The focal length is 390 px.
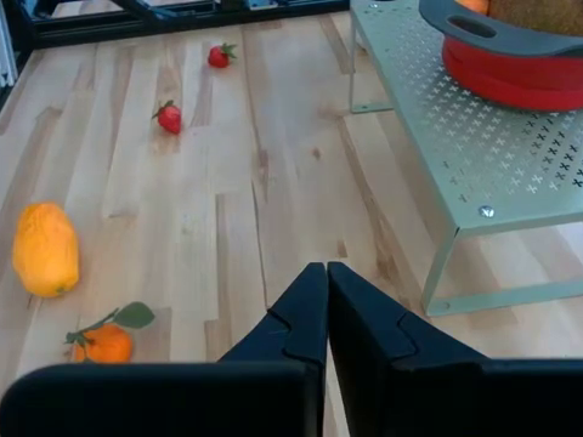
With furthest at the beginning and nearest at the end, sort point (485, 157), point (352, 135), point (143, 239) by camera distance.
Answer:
point (352, 135) > point (143, 239) > point (485, 157)

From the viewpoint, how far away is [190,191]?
1.524 feet

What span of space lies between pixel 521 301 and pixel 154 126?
0.482 m

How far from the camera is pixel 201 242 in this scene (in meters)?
0.417

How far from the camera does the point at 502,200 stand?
260 millimetres

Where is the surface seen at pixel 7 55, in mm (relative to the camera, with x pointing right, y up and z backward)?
(-458, 264, -635)

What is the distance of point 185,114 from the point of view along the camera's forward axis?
0.555 m

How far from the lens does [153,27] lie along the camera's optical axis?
70.0 cm

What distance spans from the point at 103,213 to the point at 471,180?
1.257 ft

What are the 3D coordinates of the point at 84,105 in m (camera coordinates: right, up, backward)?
(-0.306, 0.168, -0.584)

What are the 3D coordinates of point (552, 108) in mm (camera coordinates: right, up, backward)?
(195, 82, -291)

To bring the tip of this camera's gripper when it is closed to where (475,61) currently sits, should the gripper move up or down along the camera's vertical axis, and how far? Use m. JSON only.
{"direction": "up", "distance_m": 0.135}

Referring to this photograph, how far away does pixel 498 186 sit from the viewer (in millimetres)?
267

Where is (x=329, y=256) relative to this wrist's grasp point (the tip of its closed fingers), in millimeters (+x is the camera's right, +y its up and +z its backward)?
(27, -20, -288)

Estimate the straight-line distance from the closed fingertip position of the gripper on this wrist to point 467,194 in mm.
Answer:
192

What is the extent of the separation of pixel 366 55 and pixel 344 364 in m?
0.621

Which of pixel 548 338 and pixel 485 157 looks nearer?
pixel 485 157

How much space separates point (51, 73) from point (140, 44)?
0.152 m

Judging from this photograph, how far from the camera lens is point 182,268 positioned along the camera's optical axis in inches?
15.68

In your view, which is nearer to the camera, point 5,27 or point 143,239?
point 143,239

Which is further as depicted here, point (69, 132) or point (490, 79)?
point (69, 132)

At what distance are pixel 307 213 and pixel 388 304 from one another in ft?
1.169

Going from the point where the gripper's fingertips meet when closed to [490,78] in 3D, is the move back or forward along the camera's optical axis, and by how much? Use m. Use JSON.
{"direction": "forward", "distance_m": 0.186}

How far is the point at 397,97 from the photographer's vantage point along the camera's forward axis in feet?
1.095

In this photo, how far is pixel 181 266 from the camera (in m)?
0.400

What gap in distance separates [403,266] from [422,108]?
0.151 metres

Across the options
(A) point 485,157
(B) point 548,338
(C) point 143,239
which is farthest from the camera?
(C) point 143,239
